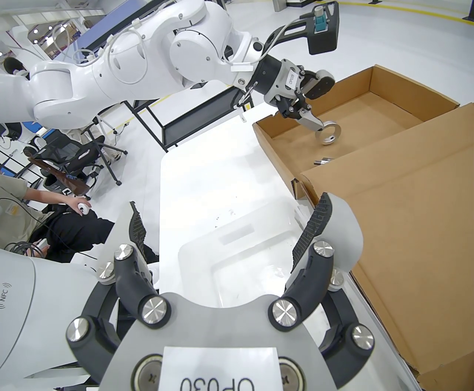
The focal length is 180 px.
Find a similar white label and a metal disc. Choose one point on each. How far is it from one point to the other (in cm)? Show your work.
Similar white label: at (186, 368), depth ≈ 5.0 cm
Metal disc: at (283, 311), depth ≈ 5.7 cm
Gap in the image plane ≈ 3.2 cm
Depth gap = 5.7 − 5.0 = 0.7 cm
Straight-line distance = √(gap in the image plane² + depth gap²) = √(3.2² + 0.7²) = 3.3 cm
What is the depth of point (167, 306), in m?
0.06
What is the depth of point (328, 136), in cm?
40.1
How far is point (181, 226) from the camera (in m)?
0.45
